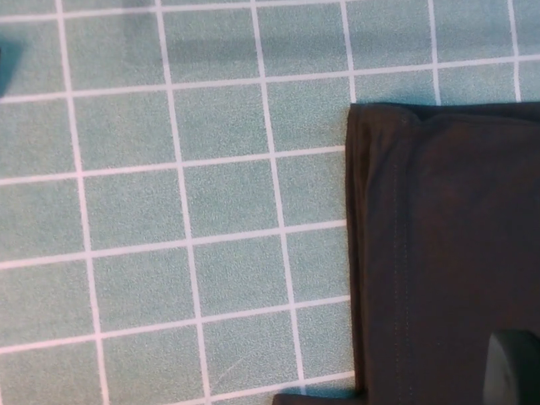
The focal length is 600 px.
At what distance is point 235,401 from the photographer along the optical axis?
0.302 m

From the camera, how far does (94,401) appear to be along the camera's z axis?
0.968 feet

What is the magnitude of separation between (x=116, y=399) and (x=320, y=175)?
5.87 inches

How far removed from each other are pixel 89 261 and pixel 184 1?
0.451ft

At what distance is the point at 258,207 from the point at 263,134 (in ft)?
0.125

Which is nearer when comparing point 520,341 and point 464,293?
point 520,341

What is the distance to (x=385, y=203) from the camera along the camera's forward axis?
31.6 cm

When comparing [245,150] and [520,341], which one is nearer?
[520,341]

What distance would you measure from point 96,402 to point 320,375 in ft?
0.357

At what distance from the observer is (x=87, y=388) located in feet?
0.969

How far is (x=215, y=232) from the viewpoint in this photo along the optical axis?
30.9cm

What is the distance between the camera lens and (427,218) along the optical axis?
319 mm

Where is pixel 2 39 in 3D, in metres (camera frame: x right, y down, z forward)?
(-0.126, -0.077, 0.302)

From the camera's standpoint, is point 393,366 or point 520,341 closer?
point 520,341

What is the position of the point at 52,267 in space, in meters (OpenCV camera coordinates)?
(-0.103, 0.031, 0.298)

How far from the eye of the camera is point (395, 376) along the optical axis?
0.306m

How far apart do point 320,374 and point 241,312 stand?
0.170 feet

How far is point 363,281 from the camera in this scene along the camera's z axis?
312mm

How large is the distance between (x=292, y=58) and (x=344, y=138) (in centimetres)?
5.0

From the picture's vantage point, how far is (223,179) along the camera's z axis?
31.2 cm

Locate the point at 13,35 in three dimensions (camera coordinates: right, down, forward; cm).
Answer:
(-12.1, -7.9, 30.3)
